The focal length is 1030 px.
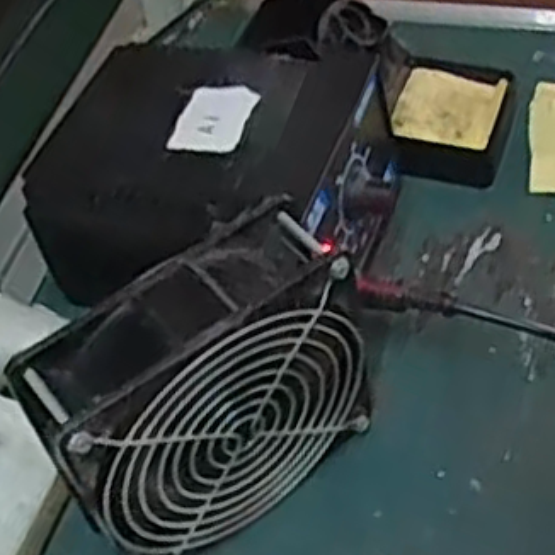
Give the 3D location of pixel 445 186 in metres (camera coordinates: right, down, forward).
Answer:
(0.090, -0.049, 0.544)

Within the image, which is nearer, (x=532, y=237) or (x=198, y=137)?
(x=198, y=137)

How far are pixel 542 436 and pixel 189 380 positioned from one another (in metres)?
0.174

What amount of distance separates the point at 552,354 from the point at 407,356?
6.7 cm

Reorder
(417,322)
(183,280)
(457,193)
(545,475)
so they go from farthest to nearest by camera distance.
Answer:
(457,193) > (417,322) > (545,475) > (183,280)

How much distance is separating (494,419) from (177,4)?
0.336m

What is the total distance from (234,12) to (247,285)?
13.45 inches

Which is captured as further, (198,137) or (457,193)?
(457,193)

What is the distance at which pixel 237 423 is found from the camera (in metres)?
0.387

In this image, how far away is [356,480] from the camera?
0.437 meters

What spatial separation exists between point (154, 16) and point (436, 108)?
0.207 metres

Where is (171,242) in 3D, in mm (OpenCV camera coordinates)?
(-46, -16, 466)

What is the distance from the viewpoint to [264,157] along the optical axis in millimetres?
450

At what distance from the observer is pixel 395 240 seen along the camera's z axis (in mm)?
521

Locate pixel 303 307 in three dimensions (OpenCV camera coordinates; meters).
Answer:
(0.010, 0.011, 0.372)

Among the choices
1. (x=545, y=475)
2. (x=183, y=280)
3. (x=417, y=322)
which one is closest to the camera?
(x=183, y=280)

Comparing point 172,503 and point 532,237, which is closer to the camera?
point 172,503

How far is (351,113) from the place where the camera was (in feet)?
1.545

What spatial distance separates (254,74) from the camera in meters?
0.488

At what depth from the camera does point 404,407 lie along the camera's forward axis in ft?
1.491

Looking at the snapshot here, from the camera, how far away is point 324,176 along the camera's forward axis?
0.457 meters

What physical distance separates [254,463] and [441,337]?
11.7 centimetres

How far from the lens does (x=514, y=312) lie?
0.485 meters
